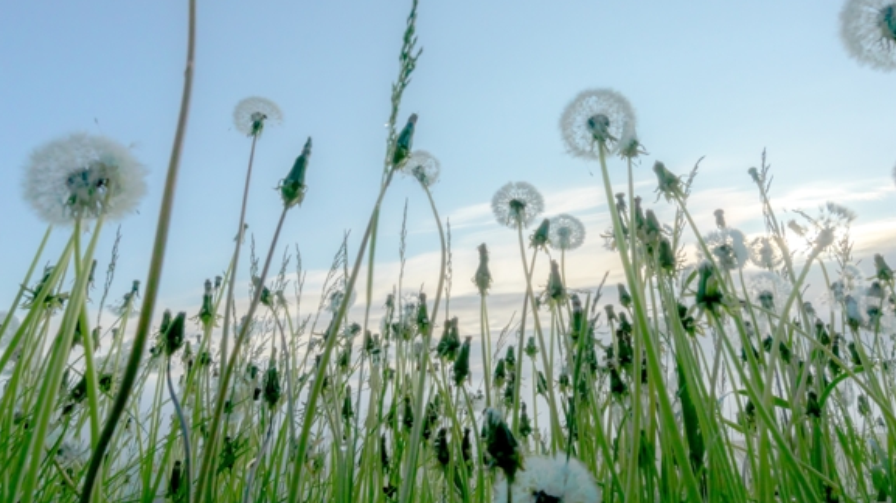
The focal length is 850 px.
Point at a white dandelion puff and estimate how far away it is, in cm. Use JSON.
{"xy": [83, 179], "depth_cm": 32.0}
